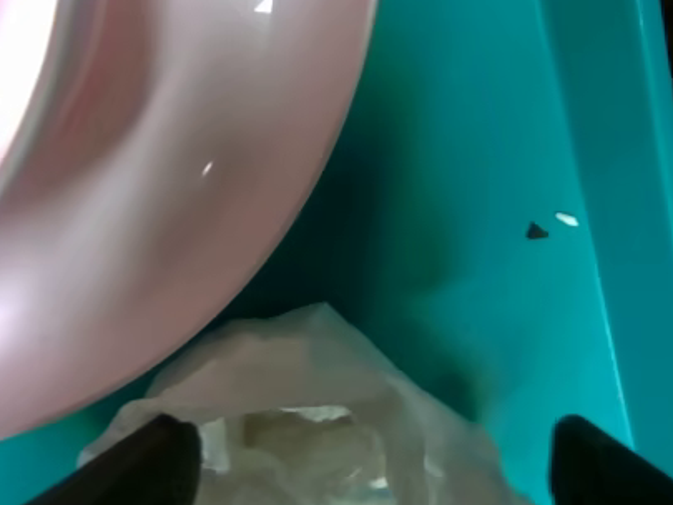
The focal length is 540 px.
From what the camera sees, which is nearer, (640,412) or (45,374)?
(45,374)

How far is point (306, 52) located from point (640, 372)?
10.8 cm

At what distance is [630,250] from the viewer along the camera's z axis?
0.374 feet

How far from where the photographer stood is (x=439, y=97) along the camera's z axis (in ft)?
0.36

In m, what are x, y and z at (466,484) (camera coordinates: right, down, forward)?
(0.025, 0.045, 0.103)

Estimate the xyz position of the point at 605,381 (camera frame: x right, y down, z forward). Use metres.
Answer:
(0.069, 0.033, 0.133)

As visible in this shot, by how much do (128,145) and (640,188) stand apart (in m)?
0.10

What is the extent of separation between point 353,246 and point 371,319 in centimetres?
1.8

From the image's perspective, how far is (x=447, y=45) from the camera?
0.352 ft

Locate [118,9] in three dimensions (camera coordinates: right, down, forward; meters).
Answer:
(-0.038, -0.042, 0.096)

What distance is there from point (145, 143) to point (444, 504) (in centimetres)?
8.8

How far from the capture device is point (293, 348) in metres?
0.10

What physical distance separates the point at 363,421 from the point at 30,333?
6.4cm

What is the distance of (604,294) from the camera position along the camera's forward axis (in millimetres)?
125

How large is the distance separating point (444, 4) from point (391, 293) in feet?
0.20

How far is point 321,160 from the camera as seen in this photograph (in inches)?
3.56

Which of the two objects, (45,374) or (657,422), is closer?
(45,374)

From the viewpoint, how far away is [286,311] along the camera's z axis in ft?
0.40

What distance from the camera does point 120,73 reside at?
10.0 cm

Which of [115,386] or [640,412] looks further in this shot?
[640,412]

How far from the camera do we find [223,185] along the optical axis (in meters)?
0.10
